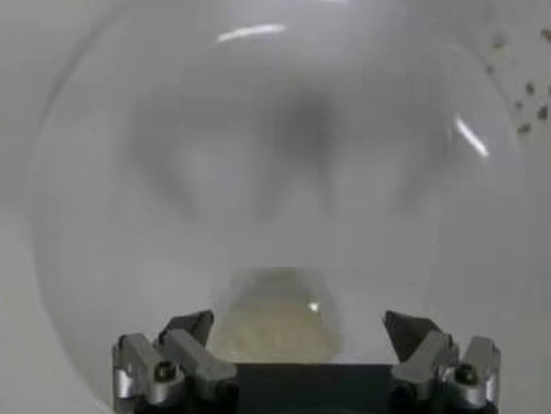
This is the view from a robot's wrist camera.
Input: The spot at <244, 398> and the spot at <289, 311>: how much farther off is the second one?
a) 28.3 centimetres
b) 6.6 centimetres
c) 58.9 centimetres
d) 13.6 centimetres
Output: d)
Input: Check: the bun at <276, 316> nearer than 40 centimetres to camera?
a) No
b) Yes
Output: b)
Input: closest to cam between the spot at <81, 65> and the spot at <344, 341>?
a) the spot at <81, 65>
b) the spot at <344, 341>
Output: a)
